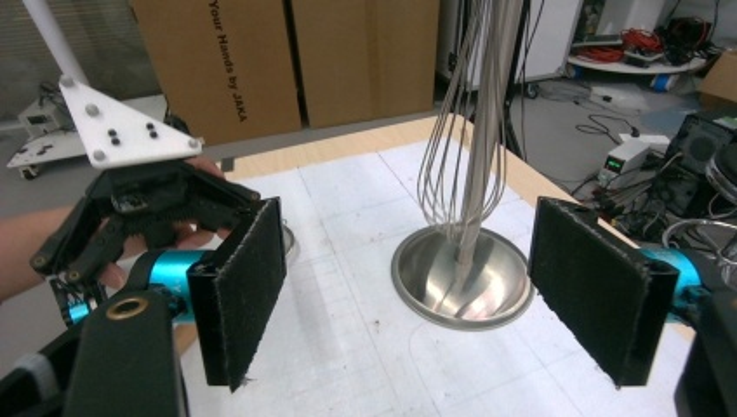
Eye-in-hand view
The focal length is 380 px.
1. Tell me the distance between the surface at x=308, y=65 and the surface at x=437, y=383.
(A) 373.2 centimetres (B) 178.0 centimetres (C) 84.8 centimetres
(B)
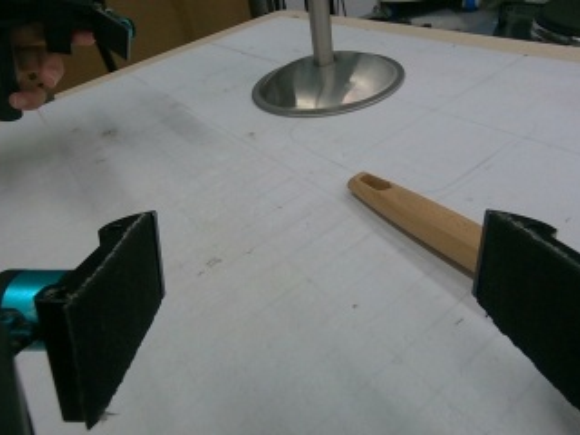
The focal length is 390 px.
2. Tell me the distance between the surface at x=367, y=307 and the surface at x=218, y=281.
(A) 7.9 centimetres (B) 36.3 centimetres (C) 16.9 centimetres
(A)
